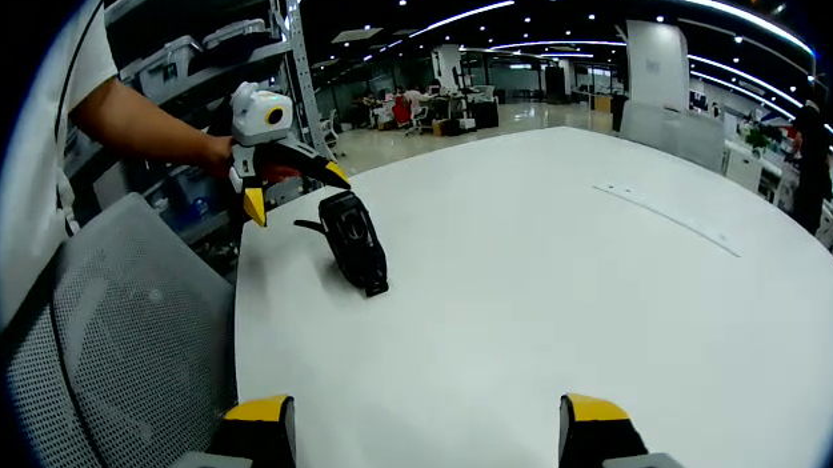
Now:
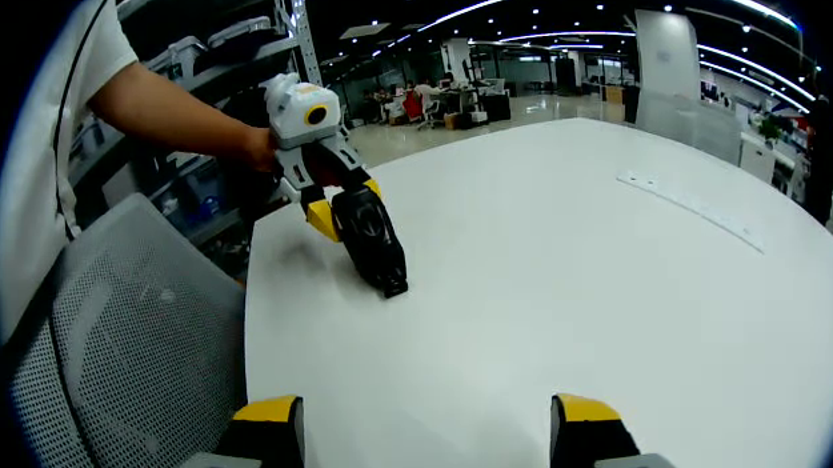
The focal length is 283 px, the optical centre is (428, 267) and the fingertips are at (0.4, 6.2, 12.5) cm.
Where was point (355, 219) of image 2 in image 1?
[340, 222]
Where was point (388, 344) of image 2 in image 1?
[371, 342]
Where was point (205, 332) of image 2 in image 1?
[196, 328]
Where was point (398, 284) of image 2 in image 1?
[379, 284]
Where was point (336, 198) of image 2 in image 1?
[323, 202]
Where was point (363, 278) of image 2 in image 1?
[346, 278]
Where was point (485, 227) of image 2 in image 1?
[465, 232]
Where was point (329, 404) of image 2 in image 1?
[319, 402]
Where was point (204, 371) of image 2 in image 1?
[196, 366]
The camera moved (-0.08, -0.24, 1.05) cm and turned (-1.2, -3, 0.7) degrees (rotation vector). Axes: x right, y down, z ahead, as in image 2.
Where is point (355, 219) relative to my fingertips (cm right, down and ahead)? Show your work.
Match in image 1: (340, 222)
Lens distortion: small
Corrected for the turn = (340, 222) rotated by (1.2, 3, -0.7) degrees = (355, 218)
Shift in y = 218 − 219 = -1 px, too small to triangulate
Depth ≈ 24.3 cm
Right of the camera ≈ -6.5 cm
Down from the camera ≈ -4.3 cm
From the fingertips = (right, down, depth) − fingertips = (-6.5, -4.3, 24.3) − (0.4, 6.2, 12.5) = (-6.9, -10.5, 11.8) cm
Would closing now pinch that exact spot? no
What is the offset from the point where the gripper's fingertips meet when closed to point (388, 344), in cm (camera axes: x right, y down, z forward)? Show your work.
Match in image 1: (371, 342)
Lens distortion: small
Corrected for the turn = (371, 342) rotated by (1.2, 3, -0.7) degrees = (387, 336)
Shift in y = 336 − 344 = -8 px, too small to triangulate
Depth ≈ 21.4 cm
Right of the camera ≈ -3.1 cm
Down from the camera ≈ 6.1 cm
From the fingertips = (right, down, depth) − fingertips = (-3.1, 6.1, 21.4) − (0.4, 6.2, 12.5) = (-3.5, -0.1, 8.9) cm
Would closing now pinch that exact spot? no
